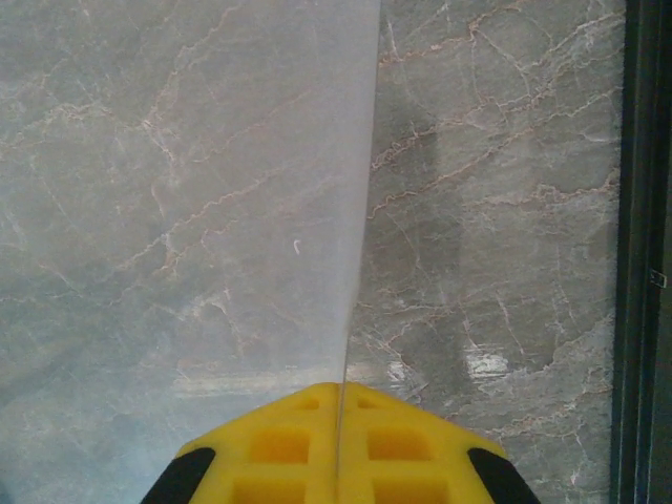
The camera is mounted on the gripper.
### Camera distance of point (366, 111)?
Roughly 141 millimeters.

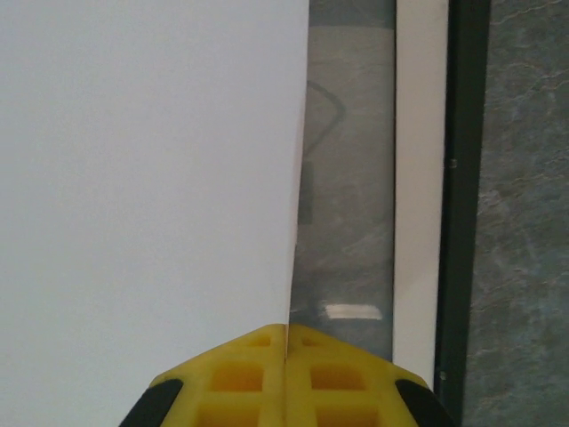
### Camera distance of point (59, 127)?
Roughly 171 millimeters.

